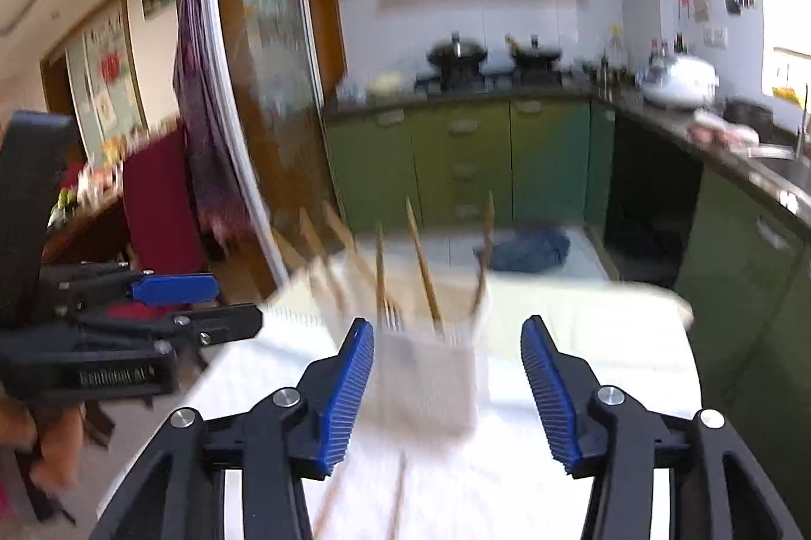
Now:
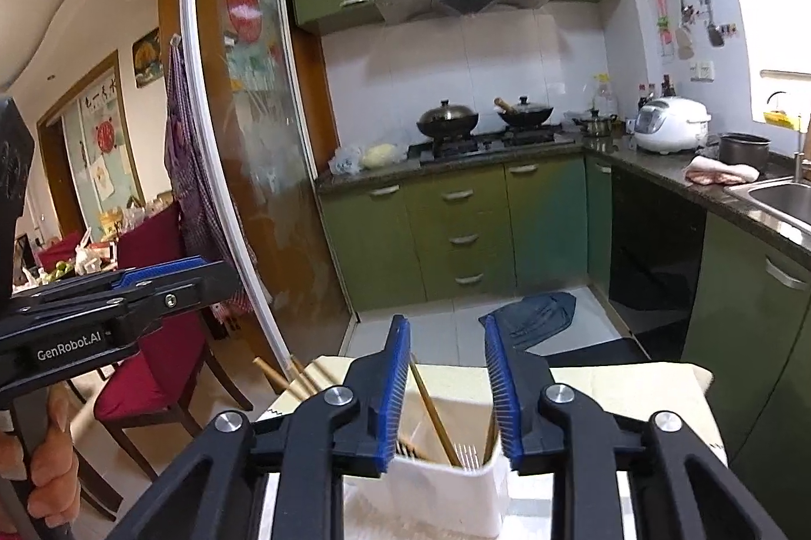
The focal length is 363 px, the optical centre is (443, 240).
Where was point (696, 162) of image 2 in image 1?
[700, 118]
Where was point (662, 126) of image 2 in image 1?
[670, 82]
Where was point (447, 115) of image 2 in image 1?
[457, 50]
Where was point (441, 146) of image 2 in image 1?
[449, 80]
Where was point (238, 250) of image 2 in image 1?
[243, 169]
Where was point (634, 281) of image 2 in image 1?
[628, 229]
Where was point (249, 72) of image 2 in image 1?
[261, 0]
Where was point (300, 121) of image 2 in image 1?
[309, 48]
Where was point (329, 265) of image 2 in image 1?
[330, 190]
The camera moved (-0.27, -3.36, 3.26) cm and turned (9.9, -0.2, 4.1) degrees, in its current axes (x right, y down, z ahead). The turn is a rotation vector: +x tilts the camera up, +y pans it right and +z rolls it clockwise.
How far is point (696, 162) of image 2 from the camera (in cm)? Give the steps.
In image 1: (700, 118)
Lens distortion: too large to triangulate
Estimated depth: about 80.6 cm
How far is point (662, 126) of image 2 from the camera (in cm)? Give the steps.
In image 1: (670, 82)
Lens distortion: too large to triangulate
Estimated depth: about 113.4 cm
